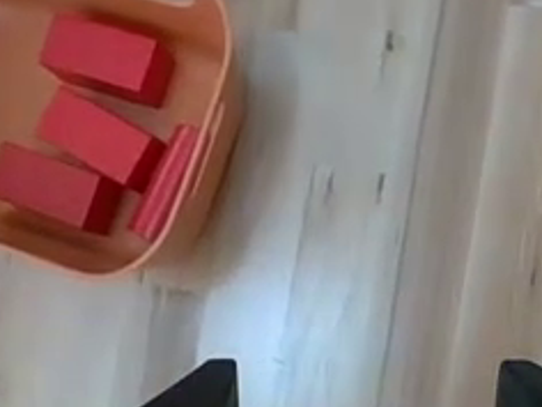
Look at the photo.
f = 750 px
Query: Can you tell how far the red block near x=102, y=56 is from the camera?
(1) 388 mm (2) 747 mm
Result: (1) 388 mm
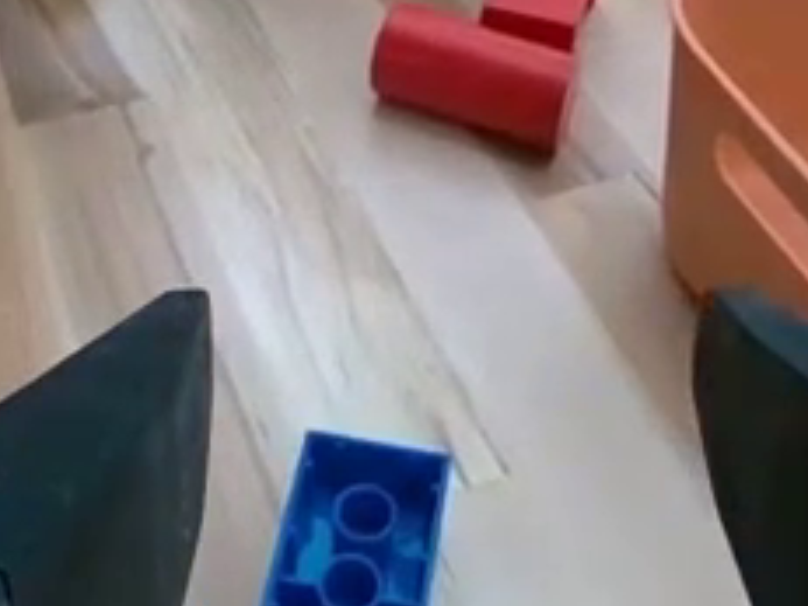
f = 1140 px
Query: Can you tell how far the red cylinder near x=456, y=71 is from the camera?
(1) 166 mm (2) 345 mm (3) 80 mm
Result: (2) 345 mm
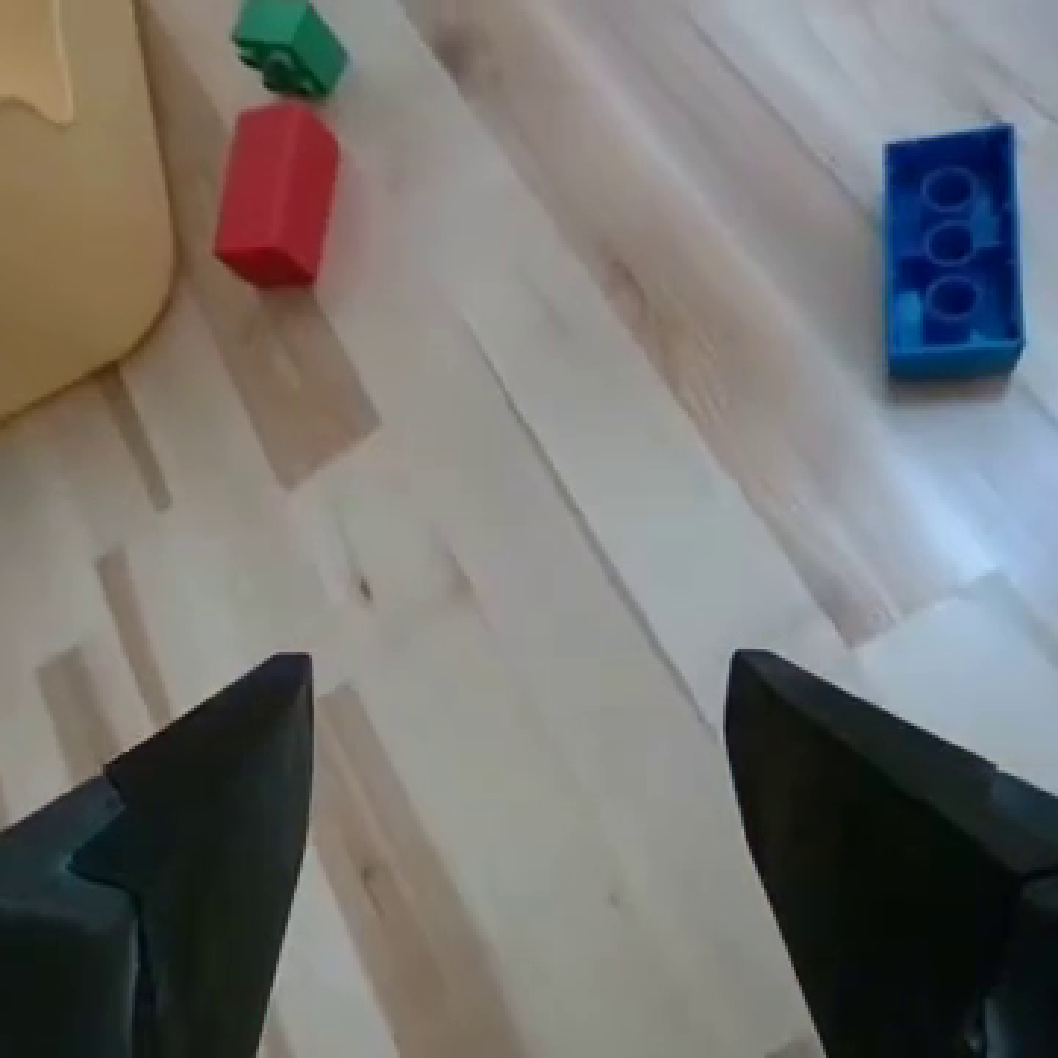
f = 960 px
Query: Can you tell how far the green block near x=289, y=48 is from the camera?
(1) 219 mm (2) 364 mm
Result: (2) 364 mm
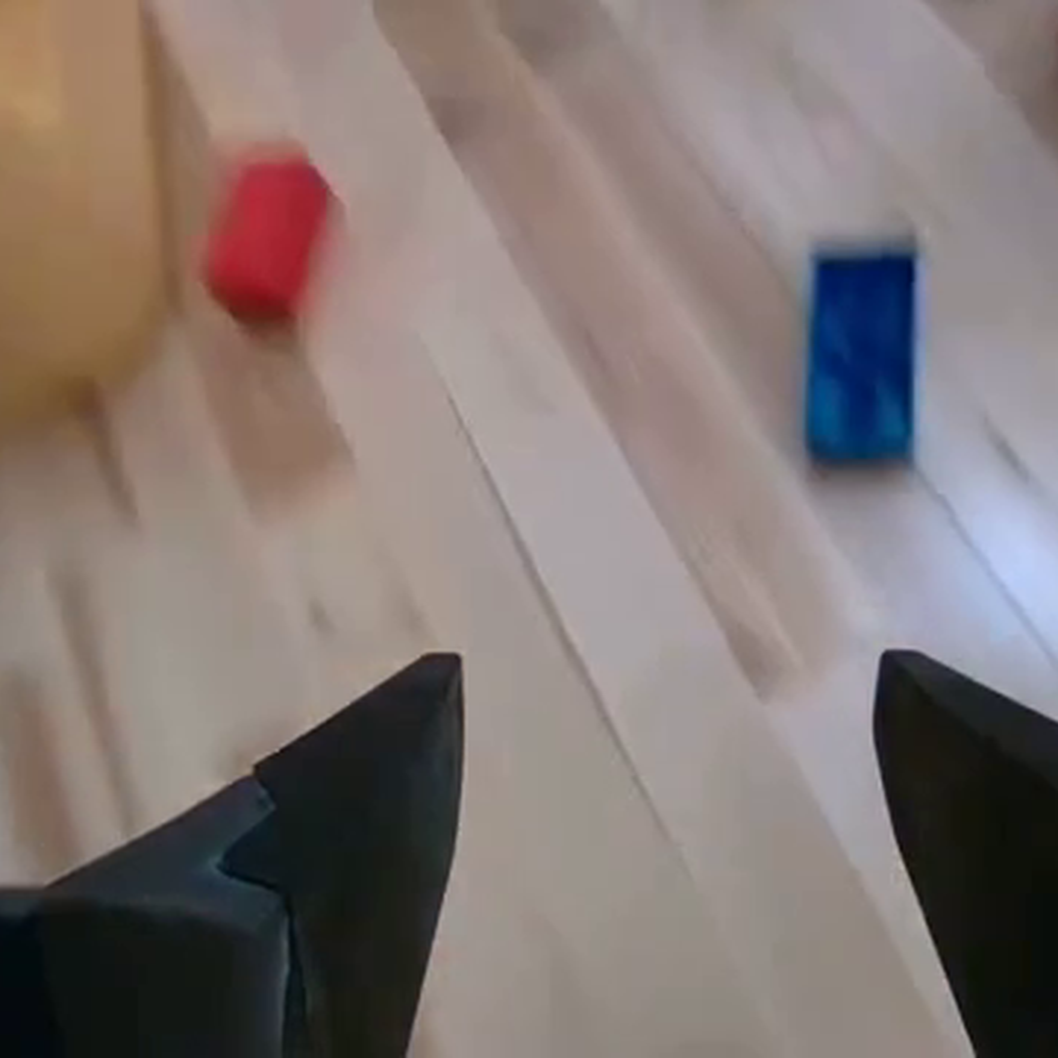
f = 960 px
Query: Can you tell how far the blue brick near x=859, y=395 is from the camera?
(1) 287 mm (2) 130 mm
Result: (1) 287 mm
